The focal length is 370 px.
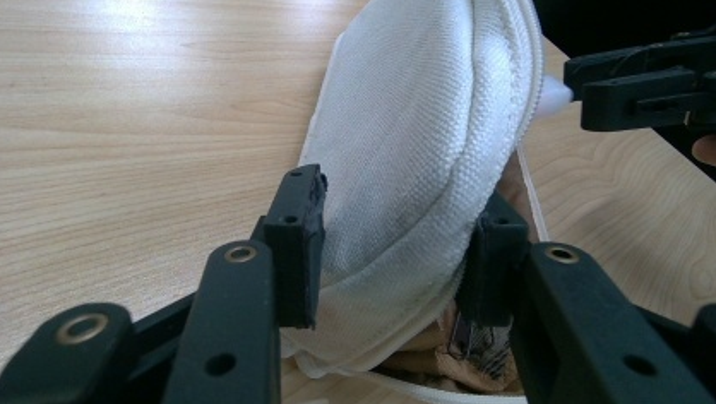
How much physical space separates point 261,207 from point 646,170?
373 mm

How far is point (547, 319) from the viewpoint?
0.207 ft

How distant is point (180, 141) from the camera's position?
0.584ft

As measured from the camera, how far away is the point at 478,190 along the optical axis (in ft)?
0.27

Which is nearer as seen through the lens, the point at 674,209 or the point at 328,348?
the point at 328,348

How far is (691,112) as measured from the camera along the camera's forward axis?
163 mm

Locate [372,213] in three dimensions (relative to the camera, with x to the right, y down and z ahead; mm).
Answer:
(4, 3, 94)

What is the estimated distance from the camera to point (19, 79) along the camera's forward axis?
16.5 cm

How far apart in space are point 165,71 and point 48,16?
0.208 feet

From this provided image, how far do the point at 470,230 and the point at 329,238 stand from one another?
0.130 ft

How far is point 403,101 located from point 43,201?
0.14 metres

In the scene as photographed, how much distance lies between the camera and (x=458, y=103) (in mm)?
83

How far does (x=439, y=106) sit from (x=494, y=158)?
0.058 feet

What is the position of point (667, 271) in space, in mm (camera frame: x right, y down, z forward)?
(221, 50, 264)

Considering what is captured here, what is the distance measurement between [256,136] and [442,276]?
144mm

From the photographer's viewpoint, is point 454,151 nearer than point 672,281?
Yes

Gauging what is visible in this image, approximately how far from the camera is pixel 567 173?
29.5 cm

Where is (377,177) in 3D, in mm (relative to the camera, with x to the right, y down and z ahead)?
(5, -7, 99)

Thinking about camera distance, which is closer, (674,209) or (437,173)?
(437,173)

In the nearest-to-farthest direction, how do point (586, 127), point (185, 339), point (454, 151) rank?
point (185, 339), point (454, 151), point (586, 127)

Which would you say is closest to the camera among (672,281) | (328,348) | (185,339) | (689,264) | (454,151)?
(185,339)

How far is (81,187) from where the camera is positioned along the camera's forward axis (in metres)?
0.15

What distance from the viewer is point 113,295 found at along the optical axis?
5.07 inches
